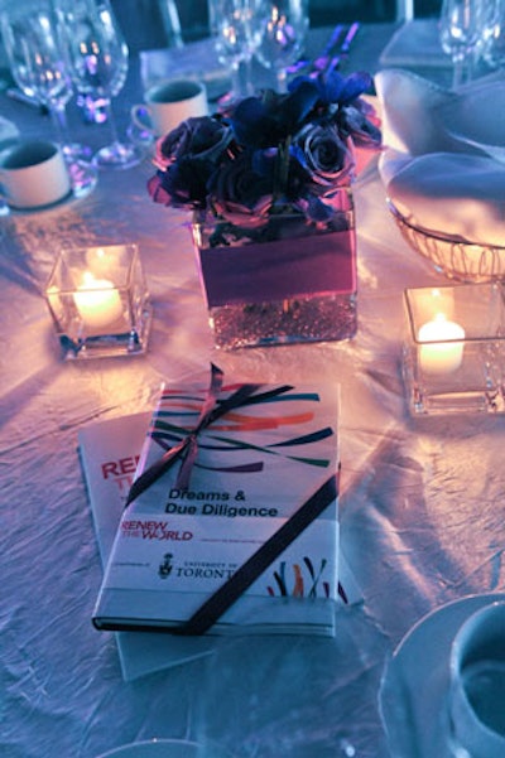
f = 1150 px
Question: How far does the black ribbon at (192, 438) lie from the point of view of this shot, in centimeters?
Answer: About 79.7 centimeters from the camera.

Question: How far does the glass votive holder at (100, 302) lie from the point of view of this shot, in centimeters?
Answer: About 91.6 centimeters from the camera.

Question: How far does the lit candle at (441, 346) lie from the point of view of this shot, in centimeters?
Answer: About 82.0 centimeters from the camera.

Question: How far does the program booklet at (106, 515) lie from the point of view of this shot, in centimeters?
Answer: About 79.0 centimeters from the camera.

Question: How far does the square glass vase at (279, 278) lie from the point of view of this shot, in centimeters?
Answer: About 87.4 centimeters from the camera.

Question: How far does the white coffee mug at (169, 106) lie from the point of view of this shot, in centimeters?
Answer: About 117.6 centimeters from the camera.

